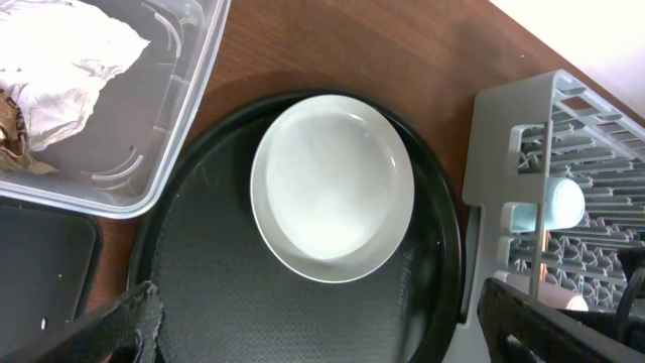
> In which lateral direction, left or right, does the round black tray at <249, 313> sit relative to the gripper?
left
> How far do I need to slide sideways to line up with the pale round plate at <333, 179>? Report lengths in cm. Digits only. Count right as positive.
+1.0
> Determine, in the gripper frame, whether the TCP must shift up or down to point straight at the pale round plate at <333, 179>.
down
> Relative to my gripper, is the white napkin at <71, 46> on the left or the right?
left
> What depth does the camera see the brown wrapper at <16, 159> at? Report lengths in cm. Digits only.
20.1
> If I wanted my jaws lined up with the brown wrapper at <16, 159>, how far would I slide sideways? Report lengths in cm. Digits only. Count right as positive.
-19.0
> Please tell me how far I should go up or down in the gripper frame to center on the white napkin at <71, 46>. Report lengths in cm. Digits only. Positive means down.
-5.8
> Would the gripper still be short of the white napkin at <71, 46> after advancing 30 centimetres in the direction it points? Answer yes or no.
No
